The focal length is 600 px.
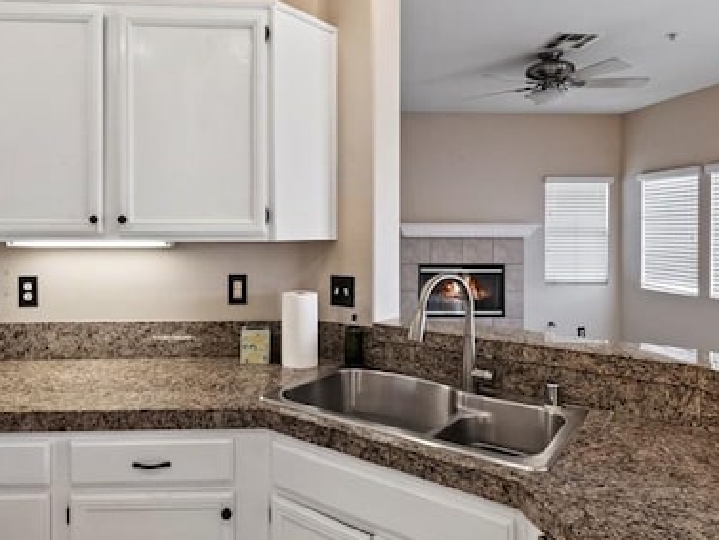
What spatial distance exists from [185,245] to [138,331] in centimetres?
39

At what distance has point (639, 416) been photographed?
176 centimetres

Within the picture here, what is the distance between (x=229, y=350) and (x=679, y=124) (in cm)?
539

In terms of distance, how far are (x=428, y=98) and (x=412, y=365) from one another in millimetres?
4119

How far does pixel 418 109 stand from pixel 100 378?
16.3ft

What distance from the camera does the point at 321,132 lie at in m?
2.25

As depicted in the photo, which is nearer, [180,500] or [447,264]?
[180,500]

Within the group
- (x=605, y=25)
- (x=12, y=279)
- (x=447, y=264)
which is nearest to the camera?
(x=12, y=279)

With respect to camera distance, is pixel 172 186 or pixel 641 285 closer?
pixel 172 186

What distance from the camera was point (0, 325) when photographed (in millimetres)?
2197

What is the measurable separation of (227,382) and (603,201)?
593 cm

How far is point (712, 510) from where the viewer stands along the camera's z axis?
119 centimetres

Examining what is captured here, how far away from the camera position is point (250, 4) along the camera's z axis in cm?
199

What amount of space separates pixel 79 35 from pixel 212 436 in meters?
1.36

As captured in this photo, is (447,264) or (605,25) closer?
(605,25)

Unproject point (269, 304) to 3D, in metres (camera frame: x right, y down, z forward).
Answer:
(-0.37, 0.14, 2.44)

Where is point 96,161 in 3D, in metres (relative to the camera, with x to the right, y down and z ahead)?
(-0.88, -0.36, 1.90)

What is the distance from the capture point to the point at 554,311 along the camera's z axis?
22.5ft

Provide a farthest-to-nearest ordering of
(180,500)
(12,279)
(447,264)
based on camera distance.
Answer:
1. (447,264)
2. (12,279)
3. (180,500)

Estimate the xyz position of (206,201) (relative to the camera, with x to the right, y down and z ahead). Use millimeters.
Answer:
(-532, -238, 2030)

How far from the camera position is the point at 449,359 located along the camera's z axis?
211 cm

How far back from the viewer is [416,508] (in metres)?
1.51

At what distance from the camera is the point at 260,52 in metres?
2.02
